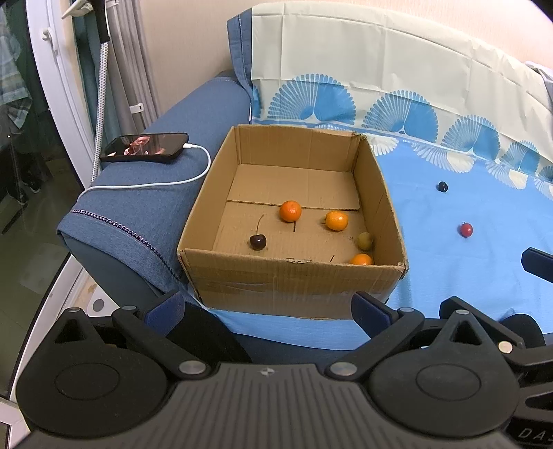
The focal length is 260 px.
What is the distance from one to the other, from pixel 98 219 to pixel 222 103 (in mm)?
431

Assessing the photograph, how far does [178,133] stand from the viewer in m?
0.40

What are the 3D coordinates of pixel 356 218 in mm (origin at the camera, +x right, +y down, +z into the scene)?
(161, -23, 459)

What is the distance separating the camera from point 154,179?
0.35 metres

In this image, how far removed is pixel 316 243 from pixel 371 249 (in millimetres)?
93

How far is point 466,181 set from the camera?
57.4cm

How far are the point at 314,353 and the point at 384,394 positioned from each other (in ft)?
1.04

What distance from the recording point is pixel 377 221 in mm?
388

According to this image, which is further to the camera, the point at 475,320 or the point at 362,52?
the point at 362,52

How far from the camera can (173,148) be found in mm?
370

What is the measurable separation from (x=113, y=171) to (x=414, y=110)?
80.9 centimetres

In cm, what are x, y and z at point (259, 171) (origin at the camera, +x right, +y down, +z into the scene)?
(-2.3, -12.9, 55.2)

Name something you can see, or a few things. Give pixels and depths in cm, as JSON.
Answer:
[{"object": "box", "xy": [294, 280], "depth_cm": 29.9}]

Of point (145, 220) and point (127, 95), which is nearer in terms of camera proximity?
point (145, 220)

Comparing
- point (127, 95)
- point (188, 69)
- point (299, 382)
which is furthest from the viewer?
point (188, 69)

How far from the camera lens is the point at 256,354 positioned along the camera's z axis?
1.109 feet

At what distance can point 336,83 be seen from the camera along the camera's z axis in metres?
0.65

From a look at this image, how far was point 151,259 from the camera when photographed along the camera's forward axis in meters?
0.29
